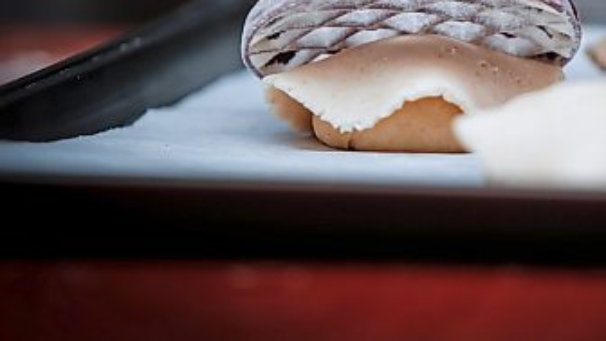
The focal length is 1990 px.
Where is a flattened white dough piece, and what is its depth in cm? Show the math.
Pixel: (408, 80)
Opposite edges: (267, 83), (560, 69)
Size in pixels = sqrt((560 - 267)^2 + (83 - 69)^2) = 293 px
Actual size: about 8.1 cm
Distance from the camera = focal length * actual size / size in pixels = 1990 * 8.1 / 293 = 55.0 cm
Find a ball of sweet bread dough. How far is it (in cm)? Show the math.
Pixel: (399, 130)
Opposite edges: (318, 138), (460, 112)
Size in pixels = sqrt((460 - 318)^2 + (138 - 112)^2) = 144 px
Actual size: about 4.0 cm
Distance from the camera = focal length * actual size / size in pixels = 1990 * 4.0 / 144 = 55.3 cm
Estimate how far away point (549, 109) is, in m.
0.461
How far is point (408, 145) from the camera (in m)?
0.544
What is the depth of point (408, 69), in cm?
54.6
